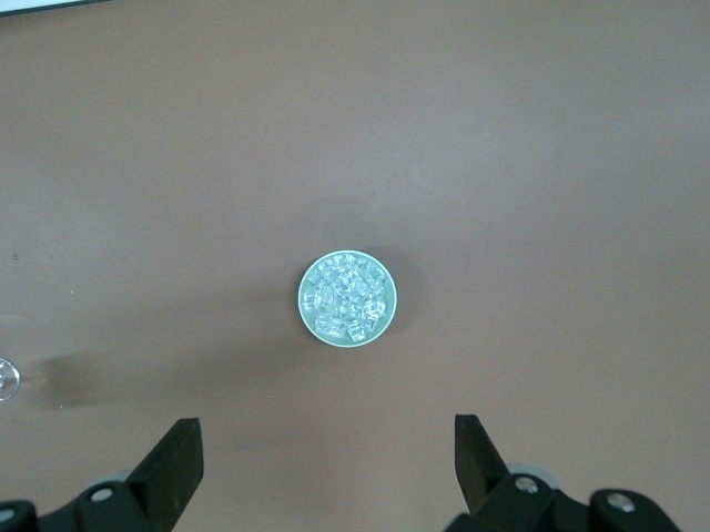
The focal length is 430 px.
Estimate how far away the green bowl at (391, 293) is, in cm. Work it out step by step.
Real size ≈ 13.7 cm
Opposite edges: (297, 299), (396, 299)
Apparent size = 396 − 297 = 99 px
Depth = focal length × real size / apparent size = 430 × 13.7 / 99 = 59.5 cm
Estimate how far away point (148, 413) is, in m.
0.655
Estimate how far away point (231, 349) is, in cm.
64.5
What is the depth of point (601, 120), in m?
0.616
